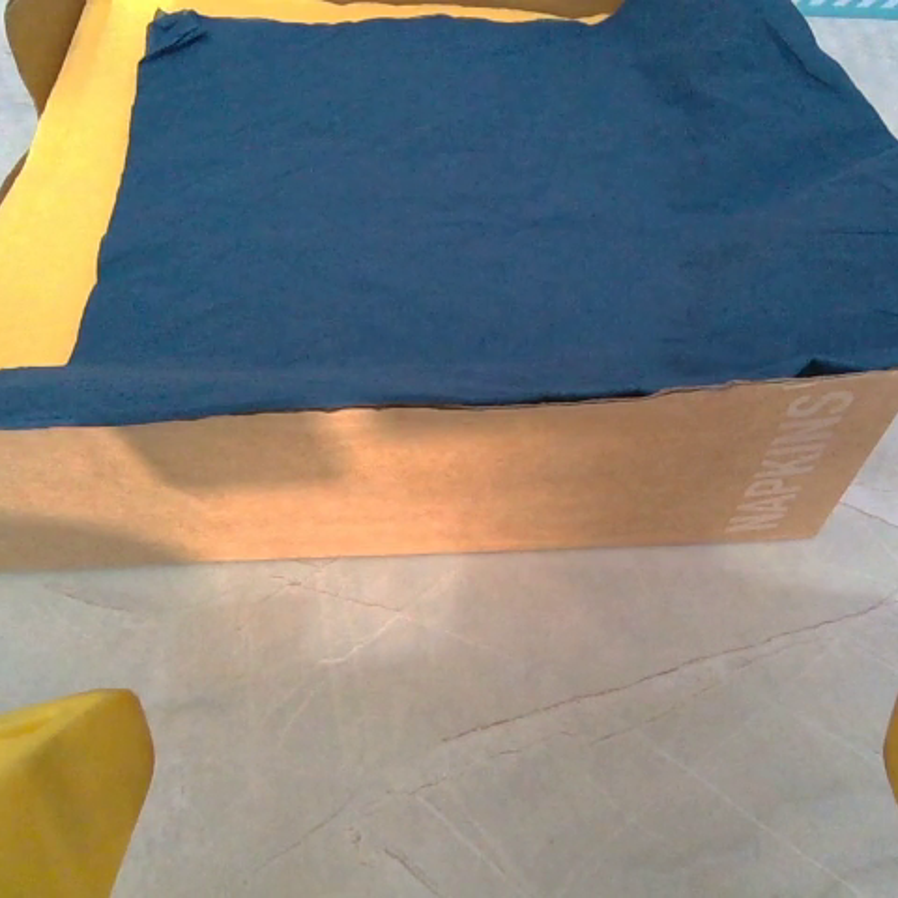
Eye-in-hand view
alignment offset from the gripper axis to the cardboard carrier at (734,463) (centimeters; use signs: + is right and up): +4.3, +0.8
the cardboard carrier at (734,463) axial distance ahead of gripper (centimeters): 5.8
